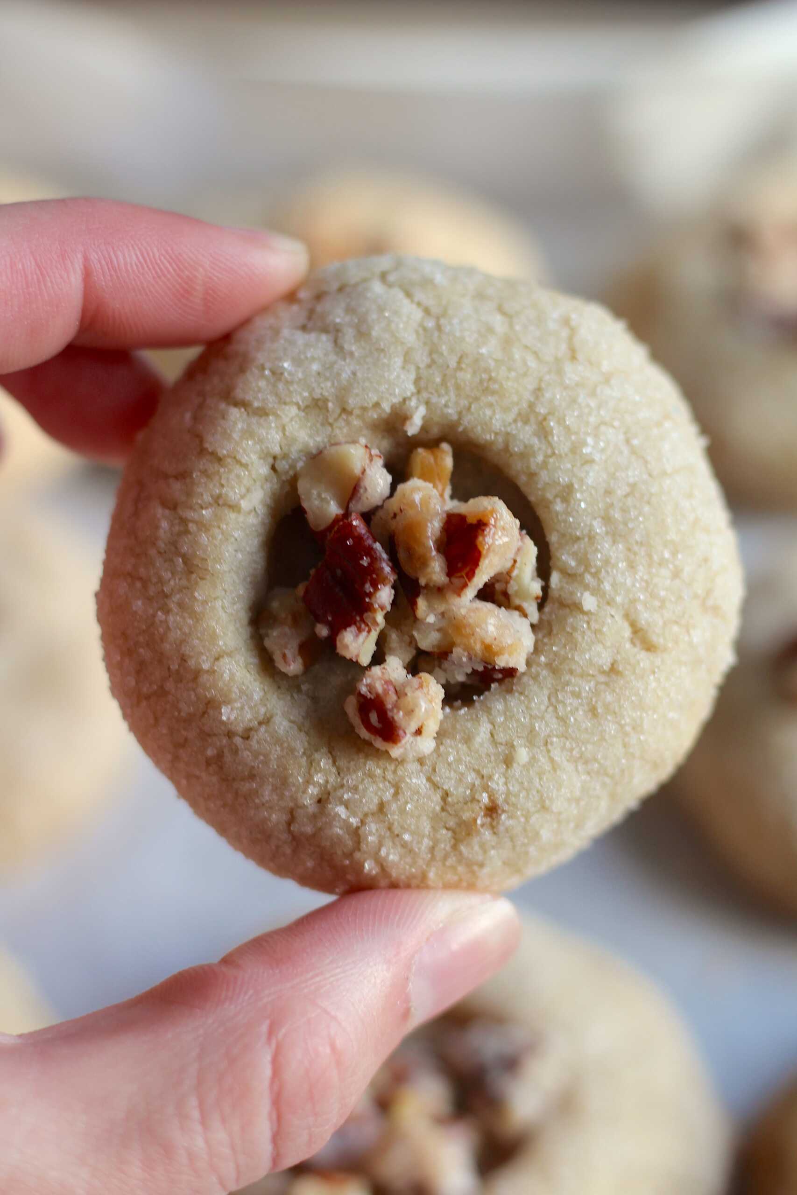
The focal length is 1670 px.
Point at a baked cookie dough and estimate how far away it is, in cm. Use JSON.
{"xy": [524, 453], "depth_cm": 15.0}
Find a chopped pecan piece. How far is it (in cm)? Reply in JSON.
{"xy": [351, 589], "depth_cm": 14.4}
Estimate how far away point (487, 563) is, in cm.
14.2
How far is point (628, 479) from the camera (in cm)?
15.1
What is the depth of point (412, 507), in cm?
14.4
